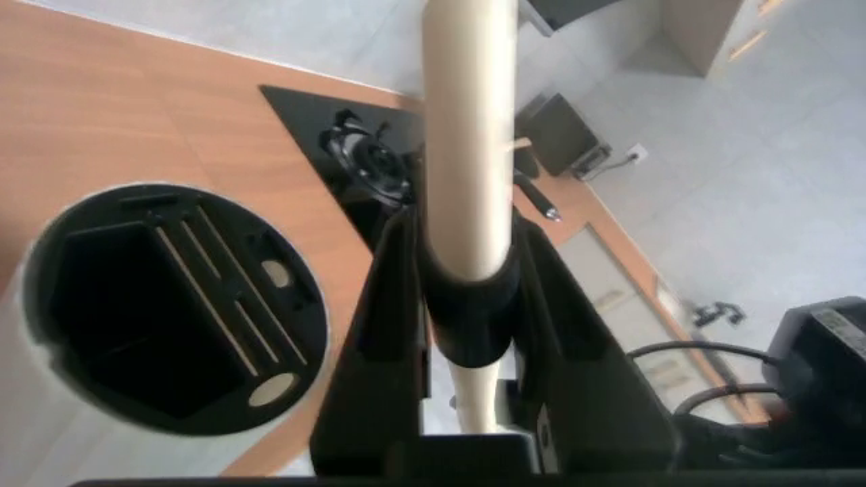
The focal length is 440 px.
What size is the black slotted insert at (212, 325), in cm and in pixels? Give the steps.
True span ≈ 12.7 cm
Endpoints: (34, 249), (320, 371)
Span in pixels = √((320 - 34)² + (371 - 249)²) = 311 px
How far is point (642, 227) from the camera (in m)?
1.70
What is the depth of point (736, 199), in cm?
157.1
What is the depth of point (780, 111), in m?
1.48
